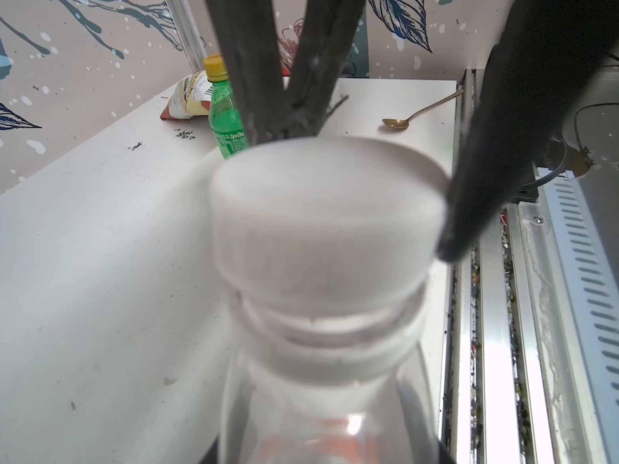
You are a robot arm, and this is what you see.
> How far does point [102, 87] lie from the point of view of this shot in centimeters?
63.3cm
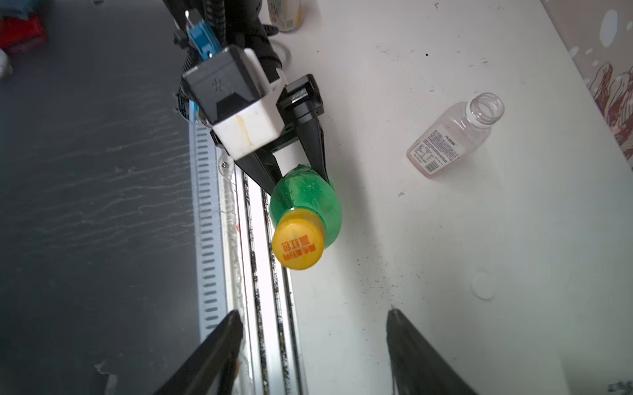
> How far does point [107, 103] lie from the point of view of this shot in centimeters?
39.8cm
